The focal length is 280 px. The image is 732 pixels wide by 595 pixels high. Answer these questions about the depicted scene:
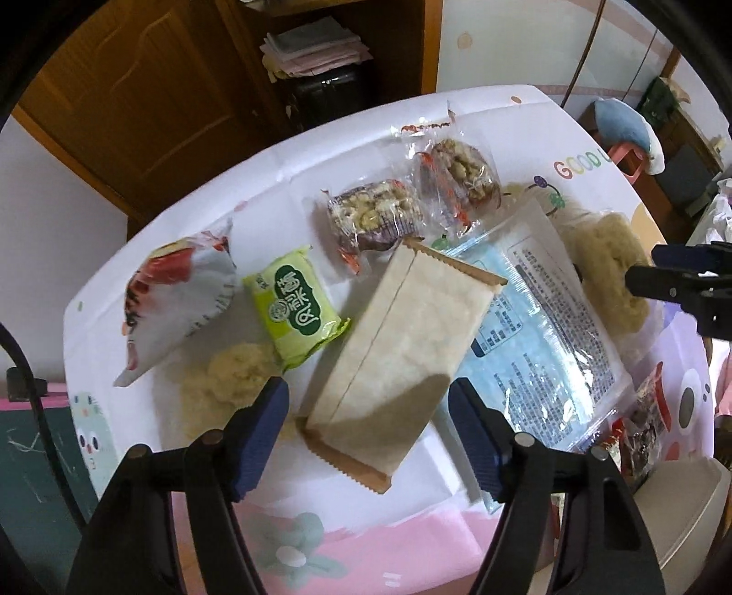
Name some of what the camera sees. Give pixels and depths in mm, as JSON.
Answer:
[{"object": "table", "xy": [457, 119], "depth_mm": 202}]

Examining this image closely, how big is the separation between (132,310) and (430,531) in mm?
219

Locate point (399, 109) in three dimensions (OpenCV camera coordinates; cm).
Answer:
(3.2, -18.5, 21.0)

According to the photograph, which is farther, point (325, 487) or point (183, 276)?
point (325, 487)

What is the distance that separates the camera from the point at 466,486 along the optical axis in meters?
0.136

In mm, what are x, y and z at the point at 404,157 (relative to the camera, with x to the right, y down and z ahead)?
(31, -117, 193)

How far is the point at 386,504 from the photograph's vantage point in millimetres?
139

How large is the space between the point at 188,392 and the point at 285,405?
0.074 metres

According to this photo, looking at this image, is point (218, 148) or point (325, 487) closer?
point (325, 487)

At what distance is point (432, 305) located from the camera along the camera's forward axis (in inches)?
5.05

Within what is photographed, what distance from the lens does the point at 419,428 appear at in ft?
0.387

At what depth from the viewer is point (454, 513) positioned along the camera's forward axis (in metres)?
0.132

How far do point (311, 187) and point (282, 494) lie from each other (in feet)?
0.701

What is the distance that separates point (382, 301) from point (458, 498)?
12.6 centimetres

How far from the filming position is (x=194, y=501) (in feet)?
0.149

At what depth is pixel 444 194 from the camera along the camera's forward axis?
0.520ft

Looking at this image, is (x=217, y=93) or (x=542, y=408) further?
(x=217, y=93)

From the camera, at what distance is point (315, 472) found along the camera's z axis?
14.7 centimetres
